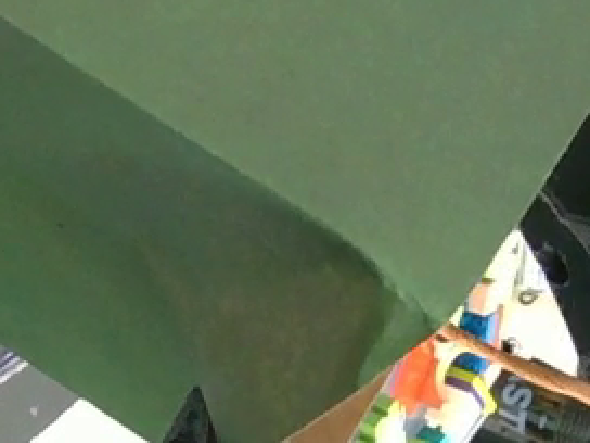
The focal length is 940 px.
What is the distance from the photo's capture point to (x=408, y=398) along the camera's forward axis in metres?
0.87

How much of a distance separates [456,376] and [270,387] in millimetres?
839

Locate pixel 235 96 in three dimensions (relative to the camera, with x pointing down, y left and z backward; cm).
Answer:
(-1.2, 0.6, -9.4)

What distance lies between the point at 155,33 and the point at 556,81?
0.134 ft

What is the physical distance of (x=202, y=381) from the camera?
0.12m

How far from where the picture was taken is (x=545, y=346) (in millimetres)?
1025

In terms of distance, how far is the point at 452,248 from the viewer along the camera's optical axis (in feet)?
0.30

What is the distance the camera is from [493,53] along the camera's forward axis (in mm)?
97

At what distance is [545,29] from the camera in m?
0.10

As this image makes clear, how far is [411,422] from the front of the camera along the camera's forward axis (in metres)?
0.87

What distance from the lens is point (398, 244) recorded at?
0.09 meters

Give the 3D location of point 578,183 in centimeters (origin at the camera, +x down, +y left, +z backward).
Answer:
(-0.8, -6.4, -21.8)
